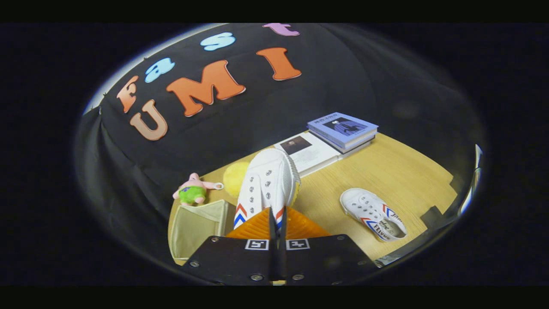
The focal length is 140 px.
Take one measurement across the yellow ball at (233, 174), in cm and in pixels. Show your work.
True size ≈ 11.8 cm
Opposite edges: (227, 193), (239, 160)
Size in the image = √((239 − 227)² + (193 − 160)²) = 35 px
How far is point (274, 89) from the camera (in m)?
0.581
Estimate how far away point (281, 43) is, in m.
0.460
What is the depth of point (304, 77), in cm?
55.5
